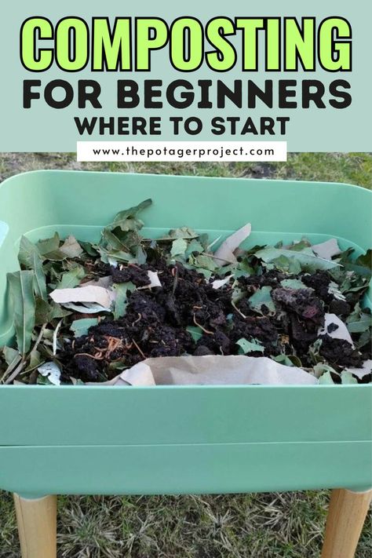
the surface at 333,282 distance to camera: 48.0 in.
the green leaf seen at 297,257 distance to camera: 49.4 in.
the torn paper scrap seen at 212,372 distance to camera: 39.8 in.
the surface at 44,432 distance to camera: 36.2 in.
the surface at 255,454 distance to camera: 37.7 in.
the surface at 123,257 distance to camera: 48.2 in.
